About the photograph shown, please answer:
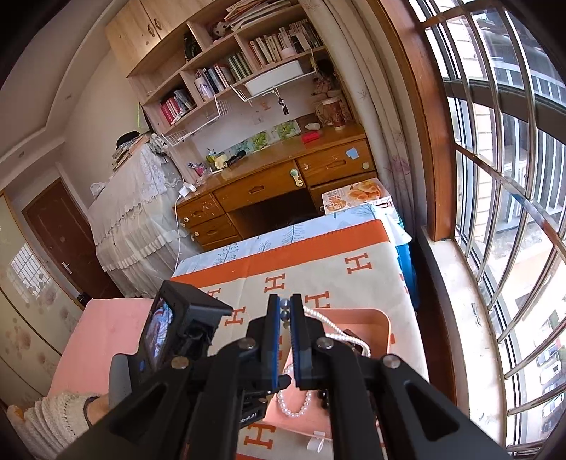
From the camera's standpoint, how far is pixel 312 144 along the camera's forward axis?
0.919 meters

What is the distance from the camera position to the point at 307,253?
1.548 ft

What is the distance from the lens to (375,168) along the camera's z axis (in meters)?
0.870

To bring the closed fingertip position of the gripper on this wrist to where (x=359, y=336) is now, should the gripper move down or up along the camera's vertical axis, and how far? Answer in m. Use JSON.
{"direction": "down", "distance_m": 0.098}

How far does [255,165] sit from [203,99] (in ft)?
1.915

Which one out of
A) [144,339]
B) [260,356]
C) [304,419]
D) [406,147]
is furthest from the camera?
[406,147]

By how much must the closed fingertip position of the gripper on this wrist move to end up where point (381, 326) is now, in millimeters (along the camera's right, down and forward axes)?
(136, 79, 137)

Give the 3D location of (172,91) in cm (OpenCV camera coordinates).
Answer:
(-77.3, -106.2, 107.5)

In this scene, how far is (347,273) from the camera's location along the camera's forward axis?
381 mm

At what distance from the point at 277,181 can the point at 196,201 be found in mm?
501

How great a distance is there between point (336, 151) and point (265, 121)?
28.03 inches

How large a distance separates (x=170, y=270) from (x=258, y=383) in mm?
1687

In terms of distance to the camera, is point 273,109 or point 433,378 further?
point 273,109

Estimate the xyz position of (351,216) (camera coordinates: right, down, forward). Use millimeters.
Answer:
(164, -66, 506)

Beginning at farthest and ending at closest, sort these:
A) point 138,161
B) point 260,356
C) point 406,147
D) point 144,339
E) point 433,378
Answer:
point 138,161 > point 406,147 > point 433,378 > point 144,339 > point 260,356

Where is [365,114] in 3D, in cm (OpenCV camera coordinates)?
(32.6, -51.9, 71.0)

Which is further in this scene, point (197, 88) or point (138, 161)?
point (138, 161)

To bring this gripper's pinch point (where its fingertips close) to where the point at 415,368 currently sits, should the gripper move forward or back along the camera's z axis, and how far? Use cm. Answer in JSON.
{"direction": "forward", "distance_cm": 7.6}

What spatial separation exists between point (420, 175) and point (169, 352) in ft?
3.025

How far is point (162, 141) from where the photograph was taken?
1.144 metres

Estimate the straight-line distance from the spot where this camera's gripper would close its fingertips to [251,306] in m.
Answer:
0.313

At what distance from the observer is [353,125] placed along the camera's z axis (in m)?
0.943

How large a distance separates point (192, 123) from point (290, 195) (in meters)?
0.935

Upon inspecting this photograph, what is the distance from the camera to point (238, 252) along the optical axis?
1.978ft

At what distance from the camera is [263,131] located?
1.350 m

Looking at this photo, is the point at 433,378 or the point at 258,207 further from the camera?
the point at 258,207

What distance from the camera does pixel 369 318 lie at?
0.275 metres
